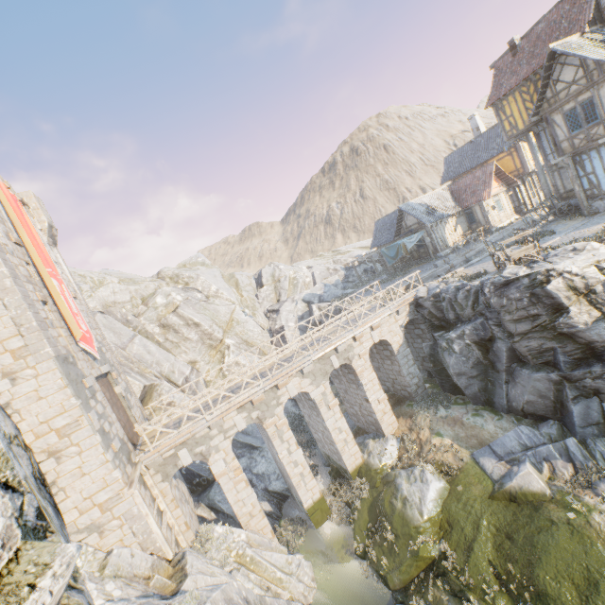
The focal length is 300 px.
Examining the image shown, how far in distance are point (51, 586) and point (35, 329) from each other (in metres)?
8.93

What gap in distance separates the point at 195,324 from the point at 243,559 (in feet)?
68.0

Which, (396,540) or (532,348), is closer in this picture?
(396,540)

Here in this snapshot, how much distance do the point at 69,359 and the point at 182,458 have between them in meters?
6.43

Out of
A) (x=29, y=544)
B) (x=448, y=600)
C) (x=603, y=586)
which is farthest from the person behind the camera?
(x=448, y=600)

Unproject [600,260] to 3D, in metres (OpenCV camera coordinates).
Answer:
(11.85, -1.67, 12.02)

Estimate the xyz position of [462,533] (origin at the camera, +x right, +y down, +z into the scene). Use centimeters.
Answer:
(618, 892, 1167)

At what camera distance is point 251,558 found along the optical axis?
12914 millimetres

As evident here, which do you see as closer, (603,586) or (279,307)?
(603,586)

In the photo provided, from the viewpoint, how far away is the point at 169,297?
1219 inches

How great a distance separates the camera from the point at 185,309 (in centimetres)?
3022

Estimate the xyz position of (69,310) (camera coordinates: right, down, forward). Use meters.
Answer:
(-10.54, 0.36, 13.68)

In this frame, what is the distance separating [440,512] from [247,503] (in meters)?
8.79

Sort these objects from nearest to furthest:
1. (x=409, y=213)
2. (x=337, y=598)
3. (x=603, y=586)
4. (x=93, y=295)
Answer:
(x=603, y=586)
(x=337, y=598)
(x=93, y=295)
(x=409, y=213)

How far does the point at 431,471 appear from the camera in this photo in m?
14.4

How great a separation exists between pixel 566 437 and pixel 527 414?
1.77 meters

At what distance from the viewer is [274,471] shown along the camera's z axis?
2025cm

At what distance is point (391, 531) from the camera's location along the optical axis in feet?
42.6

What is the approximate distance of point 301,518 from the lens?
1686 centimetres

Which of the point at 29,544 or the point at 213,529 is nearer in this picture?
the point at 29,544

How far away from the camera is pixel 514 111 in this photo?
2220 cm

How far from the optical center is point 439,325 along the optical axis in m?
19.3

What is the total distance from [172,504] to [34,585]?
11235 mm
